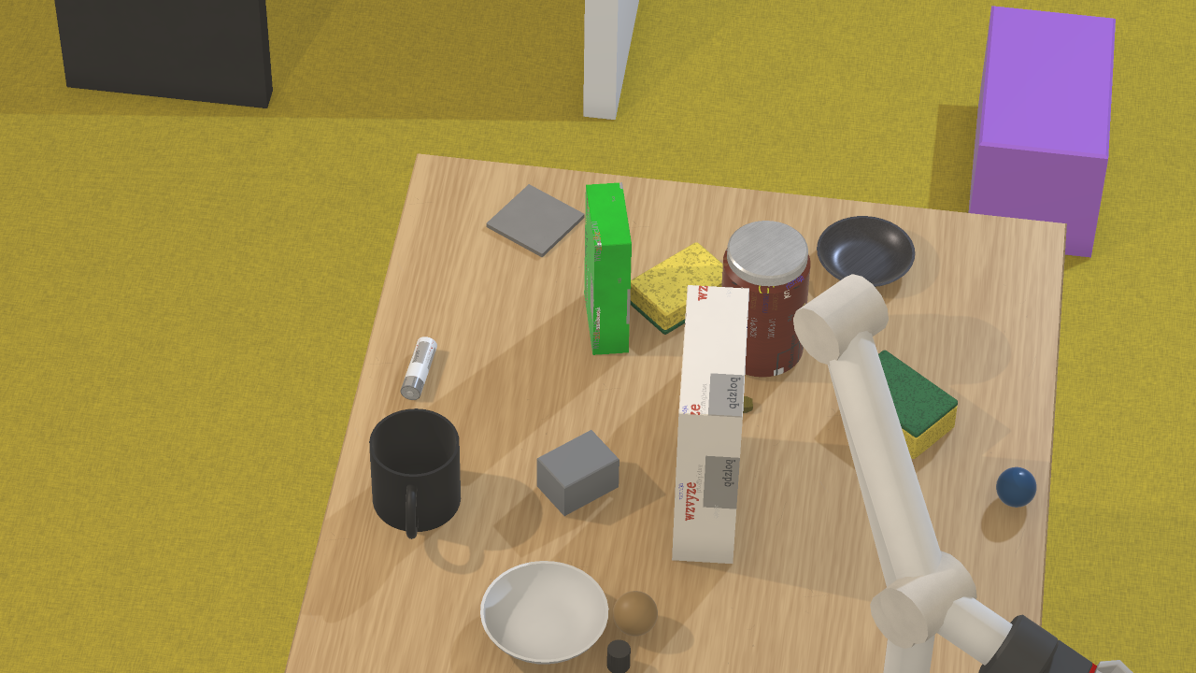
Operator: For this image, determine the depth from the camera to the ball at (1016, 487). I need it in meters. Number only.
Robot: 3.25
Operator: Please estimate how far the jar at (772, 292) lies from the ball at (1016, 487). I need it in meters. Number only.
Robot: 0.31
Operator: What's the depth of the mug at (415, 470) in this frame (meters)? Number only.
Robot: 3.30
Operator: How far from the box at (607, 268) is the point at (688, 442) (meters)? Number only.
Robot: 0.28
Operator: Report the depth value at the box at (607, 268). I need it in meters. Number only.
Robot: 3.32
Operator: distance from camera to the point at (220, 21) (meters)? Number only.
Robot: 4.85
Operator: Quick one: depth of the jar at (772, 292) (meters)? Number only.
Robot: 3.29
